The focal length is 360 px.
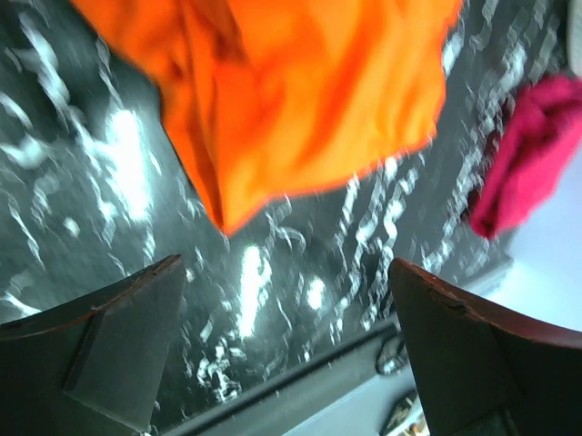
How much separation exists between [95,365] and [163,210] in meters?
0.157

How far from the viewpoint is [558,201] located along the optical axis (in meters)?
0.670

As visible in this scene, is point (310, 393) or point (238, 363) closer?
point (238, 363)

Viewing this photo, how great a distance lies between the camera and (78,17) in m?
0.158

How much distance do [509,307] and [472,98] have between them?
630 millimetres

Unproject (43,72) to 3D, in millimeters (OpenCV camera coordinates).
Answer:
(-114, -68, 160)

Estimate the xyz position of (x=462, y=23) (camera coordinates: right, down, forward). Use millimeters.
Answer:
(145, -169, 299)

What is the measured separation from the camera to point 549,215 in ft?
2.261

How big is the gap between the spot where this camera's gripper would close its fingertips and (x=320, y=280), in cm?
23.1

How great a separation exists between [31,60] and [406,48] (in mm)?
194

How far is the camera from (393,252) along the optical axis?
43.3 cm

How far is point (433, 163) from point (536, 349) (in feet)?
1.154

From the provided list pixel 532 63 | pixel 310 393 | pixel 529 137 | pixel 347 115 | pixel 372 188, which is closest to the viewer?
pixel 347 115

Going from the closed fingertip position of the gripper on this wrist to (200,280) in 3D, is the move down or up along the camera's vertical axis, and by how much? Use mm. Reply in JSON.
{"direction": "down", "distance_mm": 27}

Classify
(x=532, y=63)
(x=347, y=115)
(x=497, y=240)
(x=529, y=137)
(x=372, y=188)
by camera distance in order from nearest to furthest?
(x=347, y=115) → (x=372, y=188) → (x=532, y=63) → (x=529, y=137) → (x=497, y=240)

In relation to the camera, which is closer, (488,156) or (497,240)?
(488,156)

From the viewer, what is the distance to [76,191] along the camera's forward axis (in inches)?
7.64

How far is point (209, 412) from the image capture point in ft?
1.262

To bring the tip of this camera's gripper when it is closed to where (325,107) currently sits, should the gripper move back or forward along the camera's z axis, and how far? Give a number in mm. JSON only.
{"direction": "forward", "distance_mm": 47}

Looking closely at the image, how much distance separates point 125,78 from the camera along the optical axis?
0.180 meters

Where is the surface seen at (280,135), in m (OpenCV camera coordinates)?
(-0.006, -0.046, 0.191)

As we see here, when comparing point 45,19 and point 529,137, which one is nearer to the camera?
point 45,19

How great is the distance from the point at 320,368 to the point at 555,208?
0.555 metres

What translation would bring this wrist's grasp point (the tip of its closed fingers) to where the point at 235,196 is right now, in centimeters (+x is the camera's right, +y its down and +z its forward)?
(-3.1, -3.4, 5.5)

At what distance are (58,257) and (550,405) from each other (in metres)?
0.234

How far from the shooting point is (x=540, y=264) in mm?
727

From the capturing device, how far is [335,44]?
0.576 feet
